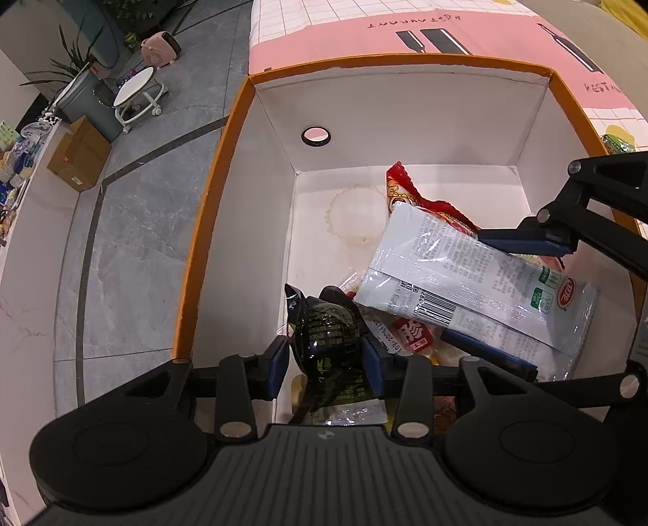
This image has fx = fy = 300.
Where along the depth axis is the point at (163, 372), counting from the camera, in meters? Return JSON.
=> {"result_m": 0.082}
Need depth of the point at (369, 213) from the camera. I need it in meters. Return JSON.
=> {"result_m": 0.240}
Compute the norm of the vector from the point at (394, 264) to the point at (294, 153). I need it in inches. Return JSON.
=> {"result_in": 5.7}
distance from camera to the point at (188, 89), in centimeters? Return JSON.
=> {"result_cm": 110.4}
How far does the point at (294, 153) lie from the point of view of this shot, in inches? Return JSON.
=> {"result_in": 9.5}
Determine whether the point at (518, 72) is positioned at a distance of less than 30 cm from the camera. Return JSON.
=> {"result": true}
